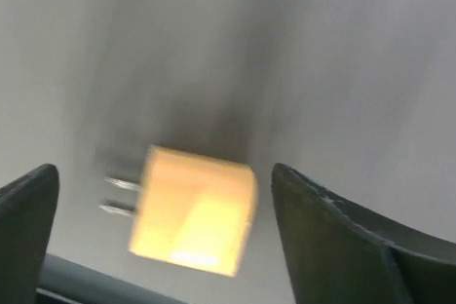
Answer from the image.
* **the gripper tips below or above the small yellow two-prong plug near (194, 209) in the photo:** above
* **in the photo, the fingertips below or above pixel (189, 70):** below
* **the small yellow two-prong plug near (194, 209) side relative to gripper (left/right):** right
